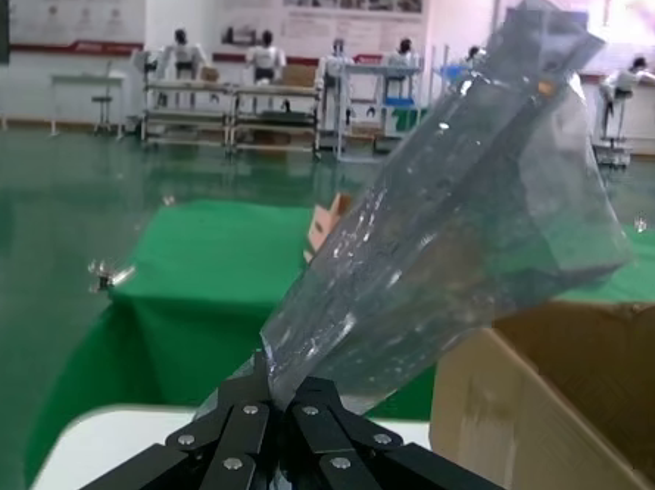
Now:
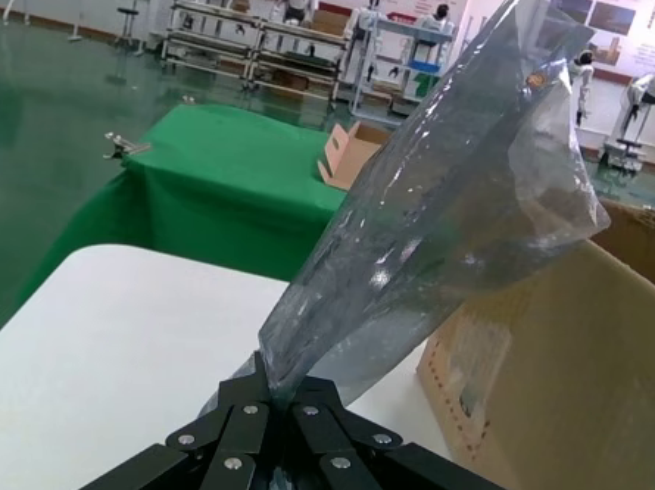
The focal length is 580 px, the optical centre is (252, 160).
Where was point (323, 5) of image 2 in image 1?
[289, 59]
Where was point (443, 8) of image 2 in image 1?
[406, 42]
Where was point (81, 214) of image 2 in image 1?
[76, 352]
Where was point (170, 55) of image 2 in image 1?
[149, 134]
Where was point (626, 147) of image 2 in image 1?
[610, 144]
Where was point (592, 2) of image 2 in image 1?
[546, 11]
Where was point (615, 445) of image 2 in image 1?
out of view
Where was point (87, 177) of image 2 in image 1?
[85, 279]
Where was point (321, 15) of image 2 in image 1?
[290, 70]
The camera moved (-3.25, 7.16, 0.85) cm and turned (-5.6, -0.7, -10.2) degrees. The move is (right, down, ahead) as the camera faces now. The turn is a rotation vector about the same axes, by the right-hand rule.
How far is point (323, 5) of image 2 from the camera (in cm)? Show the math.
Same point in image 1: (289, 59)
Lens distortion: small
With the camera's turn undone = (289, 59) rotated by (5.6, 0.7, 10.2) degrees = (320, 9)
Shift in y = 9 - 5 = 4 px, too small to triangulate
Depth: about 867.8 cm
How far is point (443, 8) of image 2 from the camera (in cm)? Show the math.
Same point in image 1: (406, 42)
Lens distortion: small
With the camera's turn undone = (406, 42) rotated by (5.6, 0.7, 10.2) degrees = (441, 12)
Shift in y = 12 - 8 = 4 px, too small to triangulate
Depth: about 757.1 cm
